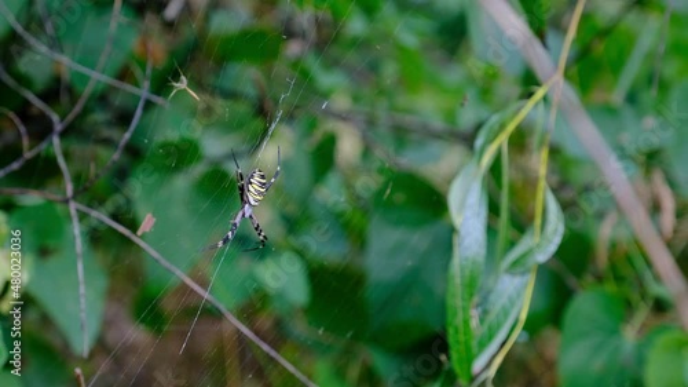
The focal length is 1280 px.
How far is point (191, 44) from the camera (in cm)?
59.2
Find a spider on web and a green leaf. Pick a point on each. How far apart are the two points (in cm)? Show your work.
Spider on web: at (249, 203), depth ≈ 51.7 cm
Green leaf: at (467, 266), depth ≈ 49.3 cm
Offset across the image ≈ 8.9 cm
Depth offset = 51.7 - 49.3 = 2.4 cm
Total distance = √(offset across the image² + depth offset²) = √(8.9² + 2.4²) = 9.2 cm
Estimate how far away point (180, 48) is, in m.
0.592
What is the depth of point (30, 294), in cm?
52.6
